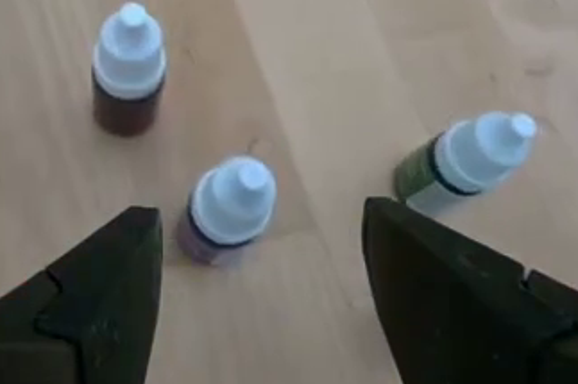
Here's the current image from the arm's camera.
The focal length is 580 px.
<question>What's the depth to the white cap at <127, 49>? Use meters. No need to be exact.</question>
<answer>0.13 m.</answer>
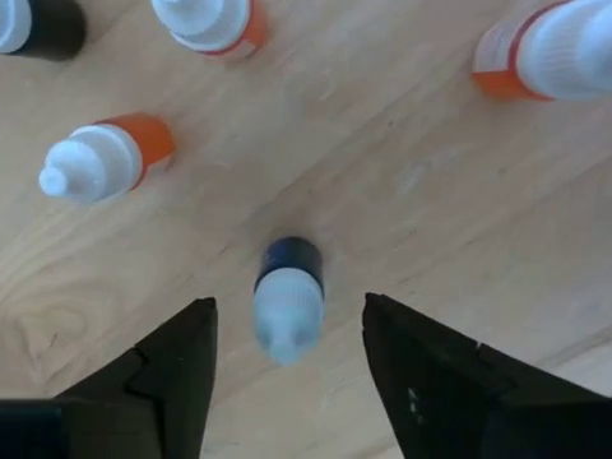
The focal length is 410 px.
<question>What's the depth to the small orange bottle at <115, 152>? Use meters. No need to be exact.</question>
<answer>0.09 m.</answer>
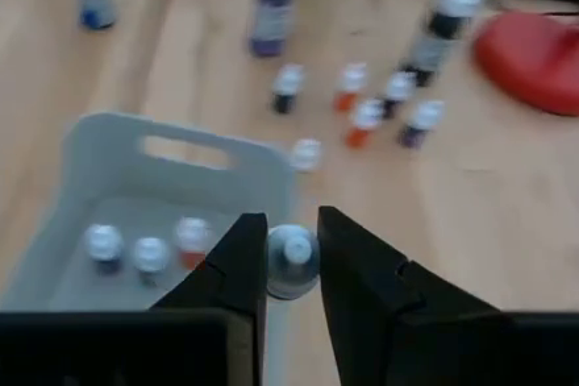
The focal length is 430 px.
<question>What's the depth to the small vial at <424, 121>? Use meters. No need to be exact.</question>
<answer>0.35 m.</answer>
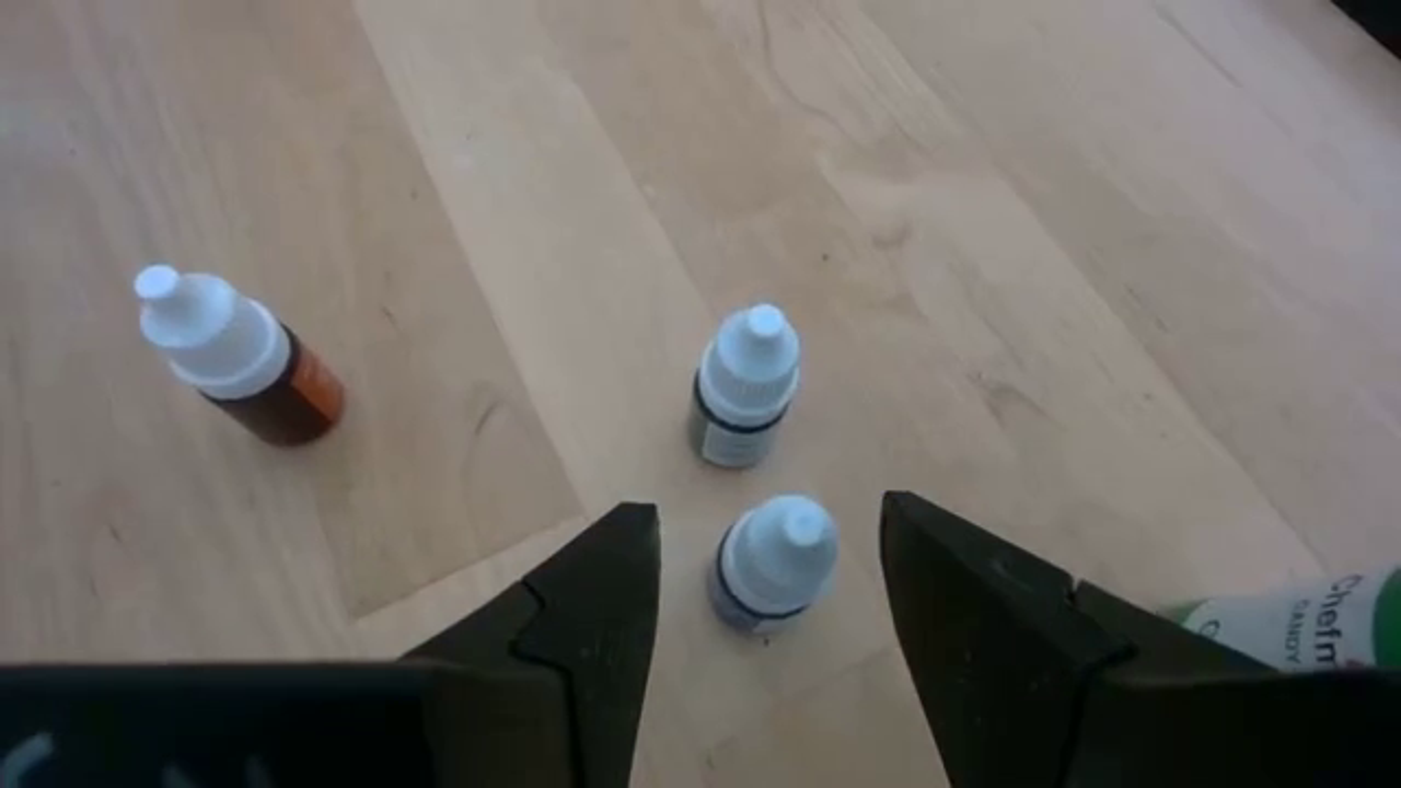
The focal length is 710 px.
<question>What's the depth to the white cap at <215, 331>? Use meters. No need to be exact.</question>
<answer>0.11 m.</answer>
